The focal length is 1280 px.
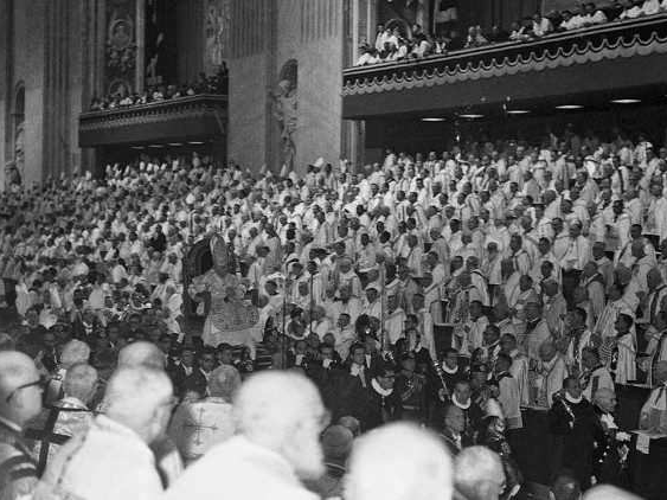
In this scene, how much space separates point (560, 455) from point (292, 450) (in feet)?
25.8

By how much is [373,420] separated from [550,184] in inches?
305

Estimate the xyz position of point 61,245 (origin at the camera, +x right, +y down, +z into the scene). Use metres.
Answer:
(-5.58, -0.08, 26.08)

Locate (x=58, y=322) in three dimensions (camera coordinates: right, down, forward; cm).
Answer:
(-355, 94, 1647)

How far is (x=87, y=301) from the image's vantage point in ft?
65.0

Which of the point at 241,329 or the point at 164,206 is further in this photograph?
the point at 164,206

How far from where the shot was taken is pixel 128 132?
33535 millimetres

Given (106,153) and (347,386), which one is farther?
(106,153)

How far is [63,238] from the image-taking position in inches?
1070

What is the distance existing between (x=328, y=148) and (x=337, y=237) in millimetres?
6569

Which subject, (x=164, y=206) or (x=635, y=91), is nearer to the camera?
(x=635, y=91)

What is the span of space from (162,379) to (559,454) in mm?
7774

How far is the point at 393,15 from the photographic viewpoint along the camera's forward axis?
27.5 meters

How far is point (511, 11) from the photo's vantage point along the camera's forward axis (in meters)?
27.6

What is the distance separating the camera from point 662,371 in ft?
38.0

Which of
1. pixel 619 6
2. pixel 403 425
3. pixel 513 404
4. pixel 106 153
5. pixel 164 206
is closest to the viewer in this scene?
pixel 403 425

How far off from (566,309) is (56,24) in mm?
27094

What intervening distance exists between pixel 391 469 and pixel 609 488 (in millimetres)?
734

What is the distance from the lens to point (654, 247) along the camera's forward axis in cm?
1638

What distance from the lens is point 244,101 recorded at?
99.6 feet

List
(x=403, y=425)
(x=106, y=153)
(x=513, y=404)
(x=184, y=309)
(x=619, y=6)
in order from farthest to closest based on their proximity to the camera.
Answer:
(x=106, y=153)
(x=619, y=6)
(x=184, y=309)
(x=513, y=404)
(x=403, y=425)

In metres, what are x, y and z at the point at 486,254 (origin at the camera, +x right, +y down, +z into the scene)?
(2.14, 0.06, 17.85)

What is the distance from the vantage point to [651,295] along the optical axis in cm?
1432
